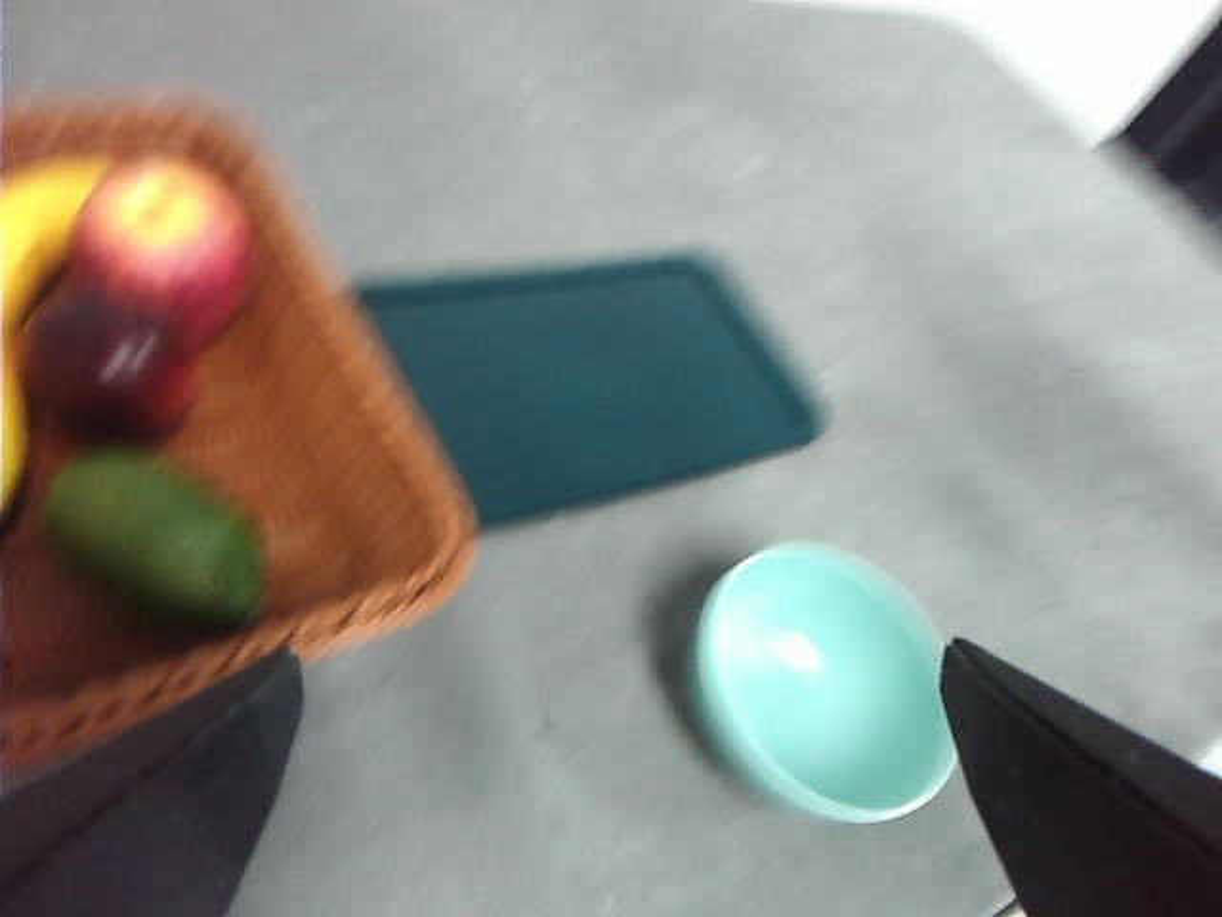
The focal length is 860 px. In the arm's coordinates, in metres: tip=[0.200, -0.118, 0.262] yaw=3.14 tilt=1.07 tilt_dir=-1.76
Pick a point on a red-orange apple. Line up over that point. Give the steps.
Red-orange apple: pixel (163, 230)
Going straight down, the gripper lands: below the image
Offset right in the image ≈ -0.146 m
Offset up in the image ≈ 0.244 m
Image right, in the arm's axes = (cos(yaw), sin(yaw)) = (cos(3.14), sin(3.14)) = (-1.000, 0.002)
Image up, in the arm's axes = (-sin(yaw), cos(yaw)) = (-0.002, -1.000)
Move = offset right · image right + offset up · image up = -0.146 · (-1.000, 0.002) + 0.244 · (-0.002, -1.000) = (0.146, -0.244) m
Goal = tip + move = (0.200, -0.118) + (0.146, -0.244) = (0.346, -0.362) m
Distance to move = √(0.146² + (-0.244)²) = 0.284 m
Already lined up (within 0.02 m)? 0.284 ≥ 0.02, so no
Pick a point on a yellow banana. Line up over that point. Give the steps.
Yellow banana: pixel (44, 191)
Going straight down, the gripper lands: below the image
Offset right in the image ≈ -0.205 m
Offset up in the image ≈ 0.275 m
Image right, in the arm's axes = (cos(yaw), sin(yaw)) = (cos(3.14), sin(3.14)) = (-1.000, 0.002)
Image up, in the arm's axes = (-sin(yaw), cos(yaw)) = (-0.002, -1.000)
Move = offset right · image right + offset up · image up = -0.205 · (-1.000, 0.002) + 0.275 · (-0.002, -1.000) = (0.204, -0.275) m
Goal = tip + move = (0.200, -0.118) + (0.204, -0.275) = (0.404, -0.393) m
Distance to move = √(0.204² + (-0.275)²) = 0.342 m
Already lined up (within 0.02 m)? 0.342 ≥ 0.02, so no
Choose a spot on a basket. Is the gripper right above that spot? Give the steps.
Basket: pixel (308, 428)
Going straight down, the gripper lands: below the image
Offset right in the image ≈ -0.078 m
Offset up in the image ≈ 0.200 m
Image right, in the arm's axes = (cos(yaw), sin(yaw)) = (cos(3.14), sin(3.14)) = (-1.000, 0.002)
Image up, in the arm's axes = (-sin(yaw), cos(yaw)) = (-0.002, -1.000)
Move = offset right · image right + offset up · image up = -0.078 · (-1.000, 0.002) + 0.200 · (-0.002, -1.000) = (0.078, -0.200) m
Goal = tip + move = (0.200, -0.118) + (0.078, -0.200) = (0.278, -0.318) m
Distance to move = √(0.078² + (-0.200)²) = 0.215 m
Lined up (within 0.02 m)? 0.215 ≥ 0.02, so no
